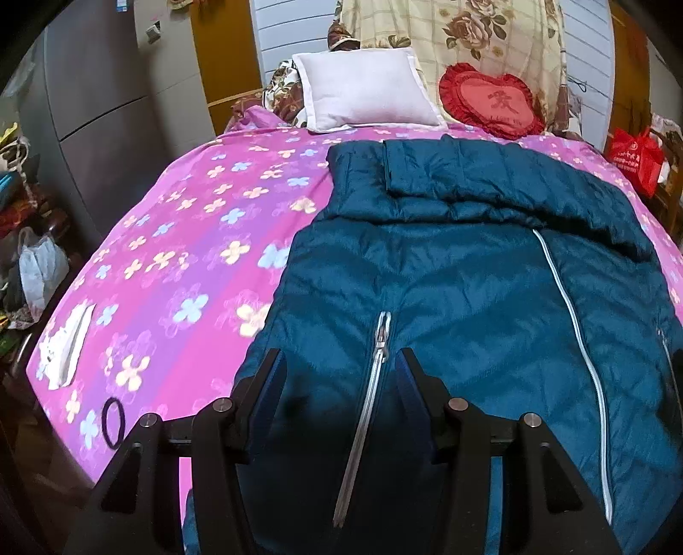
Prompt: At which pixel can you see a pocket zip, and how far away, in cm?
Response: [380, 338], 18 centimeters

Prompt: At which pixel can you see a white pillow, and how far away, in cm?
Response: [363, 89], 59 centimeters

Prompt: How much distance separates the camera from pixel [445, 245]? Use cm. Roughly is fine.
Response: About 23 centimeters.

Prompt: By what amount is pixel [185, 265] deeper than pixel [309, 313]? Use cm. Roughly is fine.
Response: About 10 centimeters.

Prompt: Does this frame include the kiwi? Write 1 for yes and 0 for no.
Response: 0

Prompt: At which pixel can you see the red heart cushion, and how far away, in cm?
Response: [490, 100], 67 centimeters

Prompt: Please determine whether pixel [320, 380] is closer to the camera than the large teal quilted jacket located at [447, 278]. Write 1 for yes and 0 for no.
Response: 1

